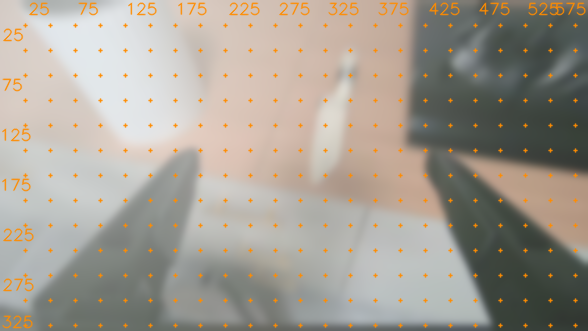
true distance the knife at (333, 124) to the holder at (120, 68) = 28 cm
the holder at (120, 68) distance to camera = 33 cm
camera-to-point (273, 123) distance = 47 cm
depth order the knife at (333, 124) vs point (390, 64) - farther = point (390, 64)
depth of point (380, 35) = 58 cm
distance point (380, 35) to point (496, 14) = 23 cm
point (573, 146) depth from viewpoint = 42 cm
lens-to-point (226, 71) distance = 54 cm
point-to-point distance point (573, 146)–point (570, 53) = 20 cm
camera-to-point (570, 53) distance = 51 cm
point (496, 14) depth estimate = 57 cm
